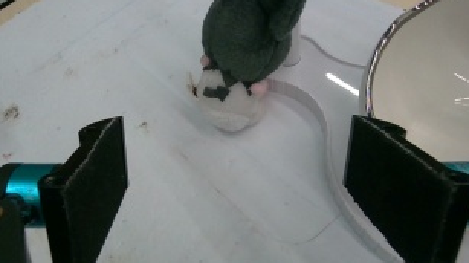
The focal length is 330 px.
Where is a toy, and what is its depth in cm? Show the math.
Pixel: (252, 17)
Edge pixels: (204, 30), (287, 51)
Size in the image = sqrt((287 - 204)**2 + (51 - 30)**2) = 86 px
Real size ~ 5.5 cm
Distance = focal length * real size / size in the image = 330 * 5.5 / 86 = 21.1 cm
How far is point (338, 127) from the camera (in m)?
0.235
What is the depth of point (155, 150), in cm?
27.3
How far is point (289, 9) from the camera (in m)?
0.183
